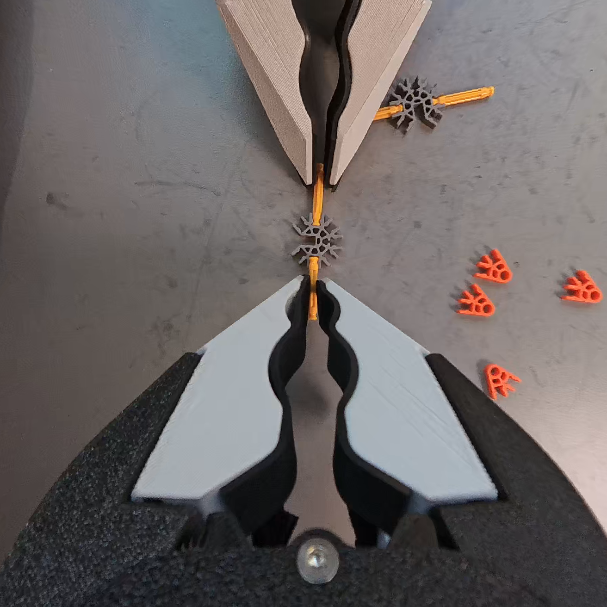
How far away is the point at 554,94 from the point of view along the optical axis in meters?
0.16

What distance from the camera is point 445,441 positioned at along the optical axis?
71mm

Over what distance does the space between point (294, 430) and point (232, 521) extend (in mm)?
102

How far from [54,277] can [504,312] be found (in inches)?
7.55

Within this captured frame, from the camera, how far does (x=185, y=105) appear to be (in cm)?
16.3

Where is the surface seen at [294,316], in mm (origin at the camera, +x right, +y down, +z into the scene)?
(-2, 4, 116)

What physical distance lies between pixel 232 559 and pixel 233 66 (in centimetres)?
17.6

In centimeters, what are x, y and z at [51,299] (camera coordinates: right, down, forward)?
(-10.7, -0.1, 16.3)

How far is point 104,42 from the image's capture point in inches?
6.48

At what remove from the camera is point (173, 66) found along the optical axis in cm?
16.3

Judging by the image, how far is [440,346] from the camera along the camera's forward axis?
0.16m

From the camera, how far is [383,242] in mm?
158

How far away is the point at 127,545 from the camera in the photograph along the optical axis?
5.6 centimetres

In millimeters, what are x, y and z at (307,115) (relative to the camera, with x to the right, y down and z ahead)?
(2, -63, 130)

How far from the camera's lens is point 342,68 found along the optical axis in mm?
129
